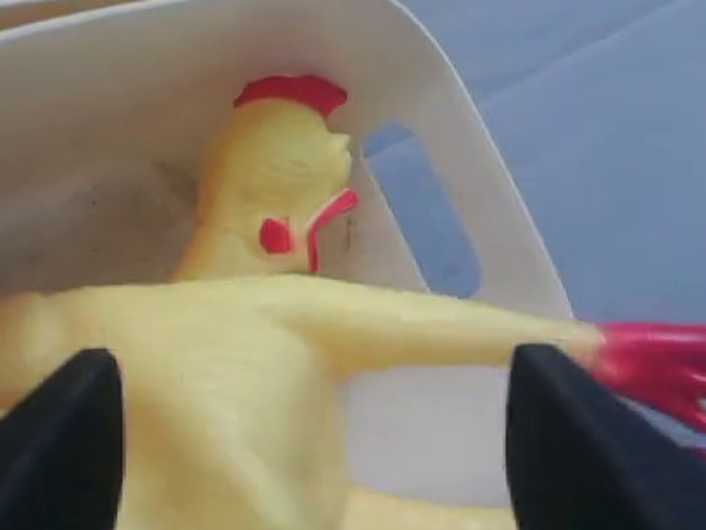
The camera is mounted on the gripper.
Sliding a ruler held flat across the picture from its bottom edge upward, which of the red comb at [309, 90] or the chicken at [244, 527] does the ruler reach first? the chicken
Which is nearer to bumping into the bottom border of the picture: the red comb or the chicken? the chicken
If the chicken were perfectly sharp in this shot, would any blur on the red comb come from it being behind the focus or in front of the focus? behind the focus
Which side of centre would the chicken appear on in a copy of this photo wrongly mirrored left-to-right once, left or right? right
